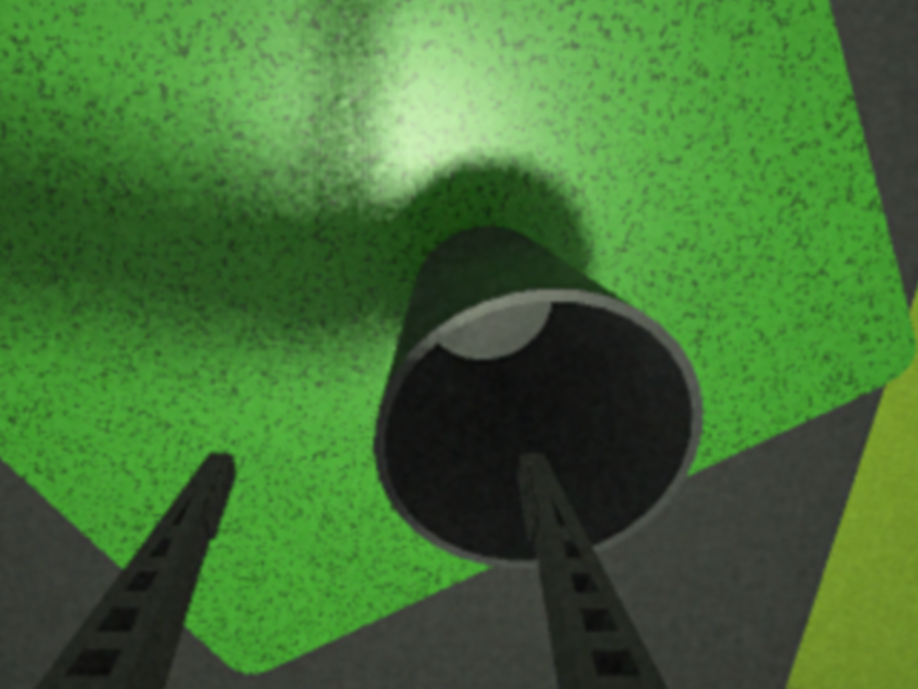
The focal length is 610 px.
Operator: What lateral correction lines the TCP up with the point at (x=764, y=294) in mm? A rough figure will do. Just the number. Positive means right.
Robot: 164
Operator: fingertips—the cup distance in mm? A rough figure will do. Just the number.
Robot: 110
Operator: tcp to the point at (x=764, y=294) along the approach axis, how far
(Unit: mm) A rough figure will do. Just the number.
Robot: 130
